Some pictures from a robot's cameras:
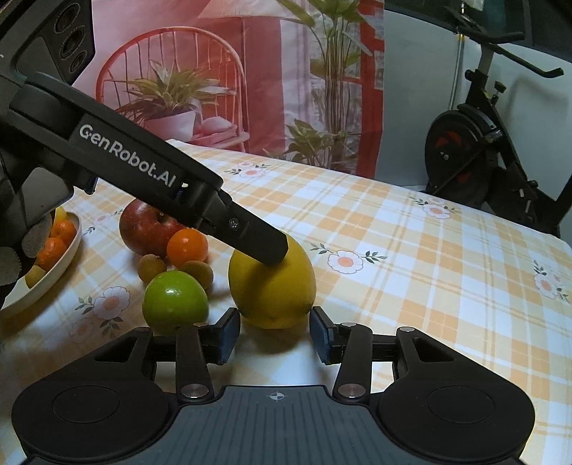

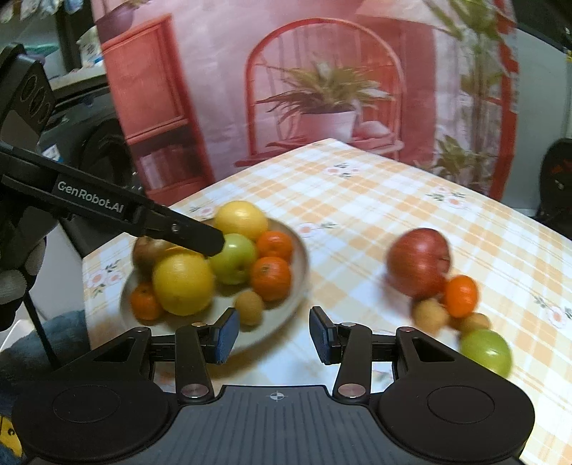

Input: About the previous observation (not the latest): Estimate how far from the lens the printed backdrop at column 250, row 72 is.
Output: 606 mm
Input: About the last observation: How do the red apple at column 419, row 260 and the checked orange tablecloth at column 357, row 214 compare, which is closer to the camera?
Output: the red apple
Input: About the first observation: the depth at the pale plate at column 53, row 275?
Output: 195 mm
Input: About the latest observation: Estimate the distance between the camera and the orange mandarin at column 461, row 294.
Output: 175 mm
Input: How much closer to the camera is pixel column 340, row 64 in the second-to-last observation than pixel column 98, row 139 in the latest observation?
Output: 122 mm
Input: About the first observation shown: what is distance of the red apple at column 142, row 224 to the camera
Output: 208 mm
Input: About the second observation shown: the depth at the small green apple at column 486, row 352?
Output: 122 mm
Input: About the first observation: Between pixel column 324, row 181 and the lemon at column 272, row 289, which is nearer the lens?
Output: the lemon at column 272, row 289
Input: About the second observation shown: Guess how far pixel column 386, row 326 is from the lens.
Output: 201 mm
